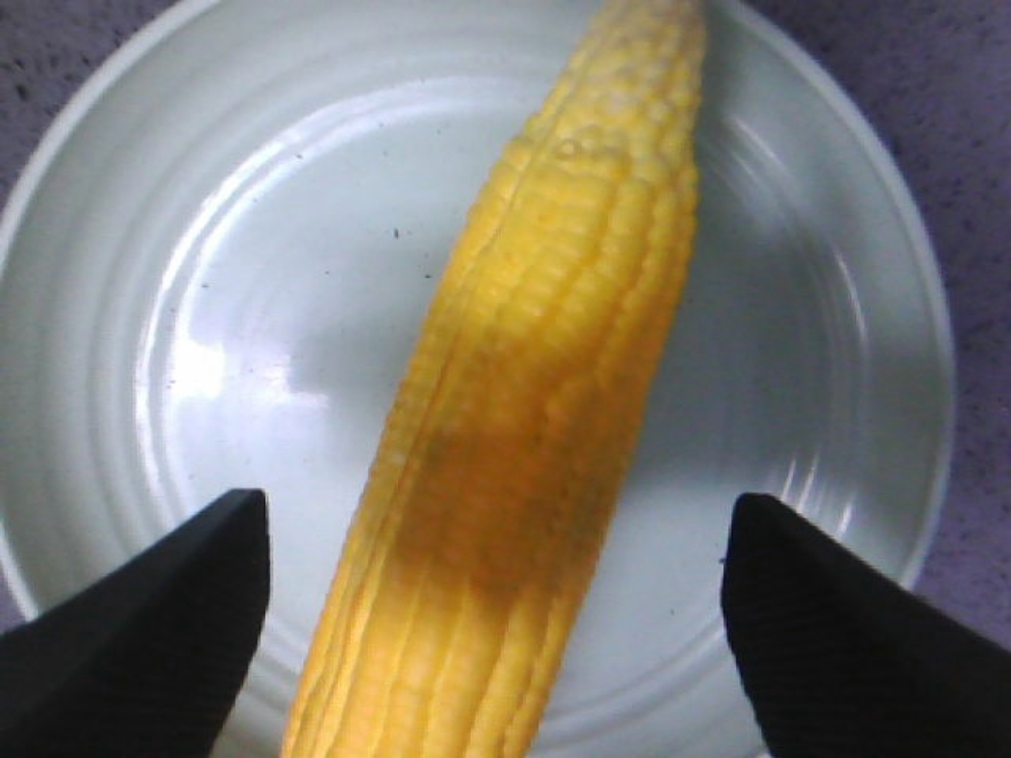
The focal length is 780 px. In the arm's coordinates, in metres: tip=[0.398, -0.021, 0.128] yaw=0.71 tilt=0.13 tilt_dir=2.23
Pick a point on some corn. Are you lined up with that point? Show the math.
Corn: at (468, 561)
Where the gripper would land: (505, 516)
Gap right in the image ≈ -0.006 m
Gap up in the image ≈ -0.008 m
Image right, in the arm's axes = (cos(yaw), sin(yaw)) = (cos(0.71), sin(0.71)) = (0.758, 0.652)
Image up, in the arm's axes = (-sin(yaw), cos(yaw)) = (-0.652, 0.758)
Move = gap right × image right + gap up × image up = -0.006 × (0.758, 0.652) + (-0.008) × (-0.652, 0.758) = (0.001, -0.010) m
New position = tip + move = (0.398, -0.021) + (0.001, -0.010) = (0.399, -0.031) m
Distance to move = √(0.001² + (-0.010)²) = 0.010 m
Lined up (within 0.02 m)? 0.010 < 0.02, so yes
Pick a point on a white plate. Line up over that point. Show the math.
White plate: at (233, 221)
Where the gripper would land: (505, 516)
Gap right in the image ≈ -0.059 m
Gap up in the image ≈ 0.043 m
Image right, in the arm's axes = (cos(yaw), sin(yaw)) = (cos(0.71), sin(0.71)) = (0.758, 0.652)
Image up, in the arm's axes = (-sin(yaw), cos(yaw)) = (-0.652, 0.758)
Move = gap right × image right + gap up × image up = -0.059 × (0.758, 0.652) + 0.043 × (-0.652, 0.758) = (-0.073, -0.006) m
New position = tip + move = (0.398, -0.021) + (-0.073, -0.006) = (0.325, -0.027) m
Distance to move = √((-0.073)² + (-0.006)²) = 0.073 m
Already lined up (within 0.02 m)? 0.073 ≥ 0.02, so no
